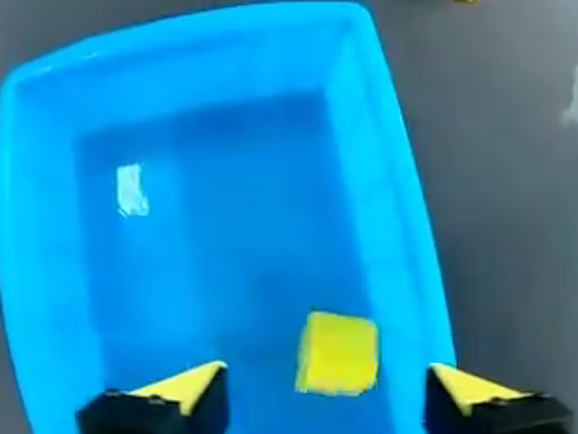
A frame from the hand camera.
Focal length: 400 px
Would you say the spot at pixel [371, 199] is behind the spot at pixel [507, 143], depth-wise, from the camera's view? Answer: No
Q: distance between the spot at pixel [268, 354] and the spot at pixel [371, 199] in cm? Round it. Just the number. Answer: 9
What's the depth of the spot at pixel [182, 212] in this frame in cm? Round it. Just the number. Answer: 20
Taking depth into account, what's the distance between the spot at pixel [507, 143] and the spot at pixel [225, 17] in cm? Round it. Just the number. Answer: 19
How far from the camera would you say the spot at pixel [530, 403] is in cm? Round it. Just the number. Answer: 8
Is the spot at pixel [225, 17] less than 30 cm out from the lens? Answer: Yes
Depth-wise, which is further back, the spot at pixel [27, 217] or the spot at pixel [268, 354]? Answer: spot at pixel [268, 354]
